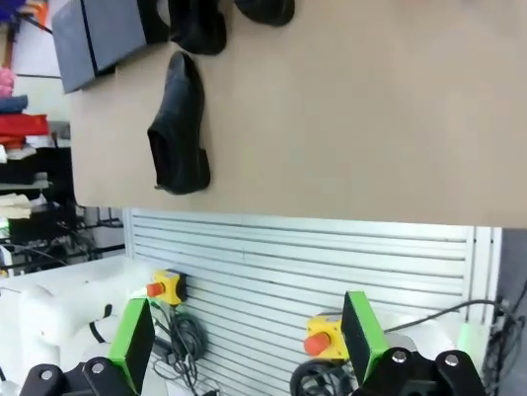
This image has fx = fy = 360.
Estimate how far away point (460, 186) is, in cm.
37.8
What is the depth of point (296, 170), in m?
0.54
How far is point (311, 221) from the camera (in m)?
0.69
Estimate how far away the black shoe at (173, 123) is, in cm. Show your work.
Real size ≈ 8.9 cm
Endpoints: (152, 125), (201, 121)
Size in the image = √((201 - 152)² + (125 - 121)²) = 49 px
Distance = focal length · real size / size in the image = 360 · 8.9 / 49 = 65.4 cm
